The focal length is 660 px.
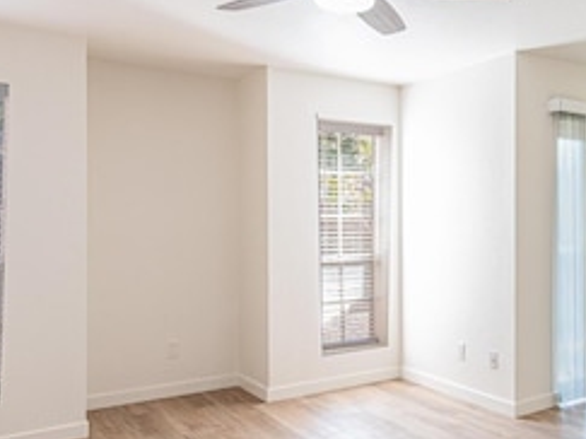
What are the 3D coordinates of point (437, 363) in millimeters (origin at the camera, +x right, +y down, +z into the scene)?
(1180, 1148, 5224)

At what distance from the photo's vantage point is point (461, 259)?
16.1ft

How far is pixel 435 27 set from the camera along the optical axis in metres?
3.85

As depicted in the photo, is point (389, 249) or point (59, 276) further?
point (389, 249)

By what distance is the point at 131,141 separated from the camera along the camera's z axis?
218 inches

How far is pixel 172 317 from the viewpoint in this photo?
18.7ft

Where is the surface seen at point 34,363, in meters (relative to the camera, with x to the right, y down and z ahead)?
(-1.47, 0.87, 4.64)

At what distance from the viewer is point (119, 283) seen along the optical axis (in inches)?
219

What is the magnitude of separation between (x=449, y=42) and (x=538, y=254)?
1611 millimetres

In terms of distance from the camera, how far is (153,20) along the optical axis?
13.6 feet

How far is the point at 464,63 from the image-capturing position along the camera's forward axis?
4.76 m

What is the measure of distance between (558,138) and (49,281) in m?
3.45

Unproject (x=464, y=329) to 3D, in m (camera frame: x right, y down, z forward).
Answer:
(1.31, 0.83, 4.90)

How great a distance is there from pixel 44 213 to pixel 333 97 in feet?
7.16

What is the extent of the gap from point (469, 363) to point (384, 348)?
3.22 ft

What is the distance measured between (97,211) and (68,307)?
1.00 m

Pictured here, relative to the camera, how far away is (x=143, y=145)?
5.58m

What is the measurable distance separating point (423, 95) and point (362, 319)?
197 cm

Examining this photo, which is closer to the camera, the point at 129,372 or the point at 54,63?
the point at 54,63

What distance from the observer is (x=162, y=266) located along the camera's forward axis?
18.6 ft
